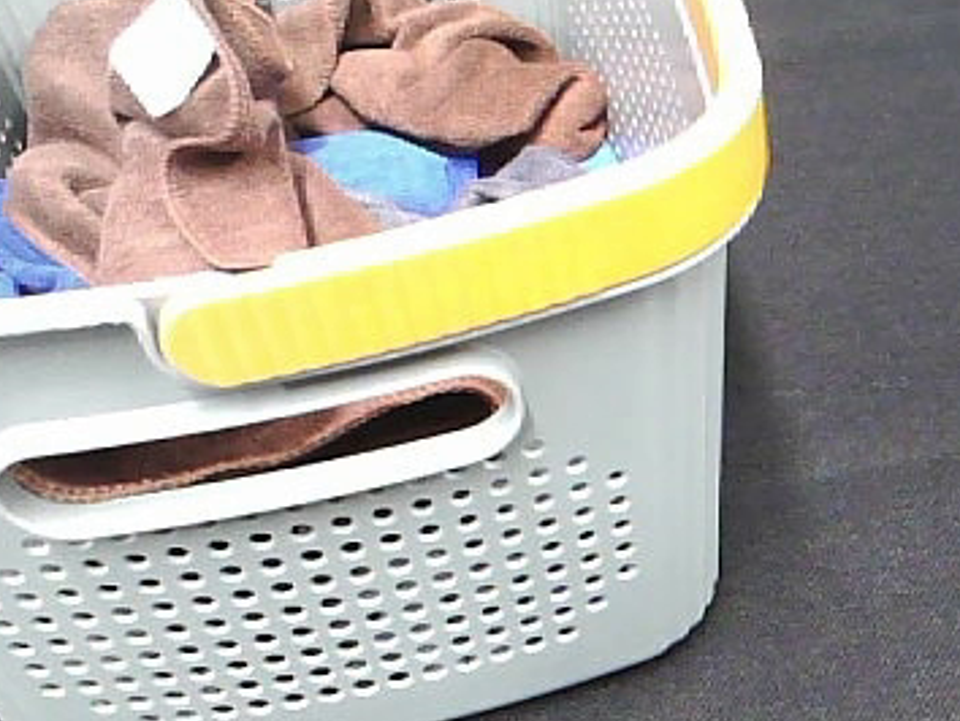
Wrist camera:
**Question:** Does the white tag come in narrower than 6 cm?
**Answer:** Yes

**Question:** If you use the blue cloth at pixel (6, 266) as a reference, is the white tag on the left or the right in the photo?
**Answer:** Right

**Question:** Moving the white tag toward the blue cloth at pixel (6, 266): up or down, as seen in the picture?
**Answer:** Down

